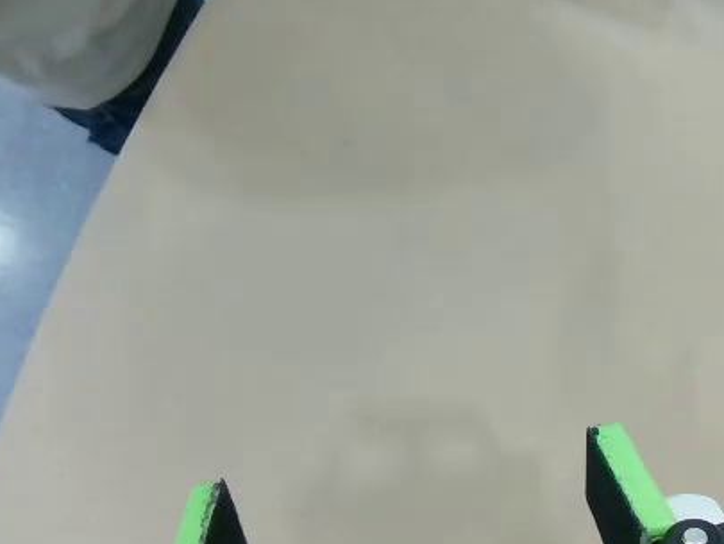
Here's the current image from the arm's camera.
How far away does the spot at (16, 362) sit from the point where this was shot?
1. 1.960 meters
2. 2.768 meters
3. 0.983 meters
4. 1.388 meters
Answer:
4
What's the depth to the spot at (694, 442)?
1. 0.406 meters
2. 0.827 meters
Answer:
1
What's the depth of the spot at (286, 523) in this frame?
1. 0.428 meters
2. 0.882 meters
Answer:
1
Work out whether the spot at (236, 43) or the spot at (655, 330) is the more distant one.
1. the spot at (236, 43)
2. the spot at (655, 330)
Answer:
1
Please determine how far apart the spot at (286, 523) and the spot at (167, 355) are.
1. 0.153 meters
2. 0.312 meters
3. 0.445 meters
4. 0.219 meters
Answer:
1
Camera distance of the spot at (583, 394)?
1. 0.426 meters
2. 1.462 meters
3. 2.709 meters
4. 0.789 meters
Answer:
1
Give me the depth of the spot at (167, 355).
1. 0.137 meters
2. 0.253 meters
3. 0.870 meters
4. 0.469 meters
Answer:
4
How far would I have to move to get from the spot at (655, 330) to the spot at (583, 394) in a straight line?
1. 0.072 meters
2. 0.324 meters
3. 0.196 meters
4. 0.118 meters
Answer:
1
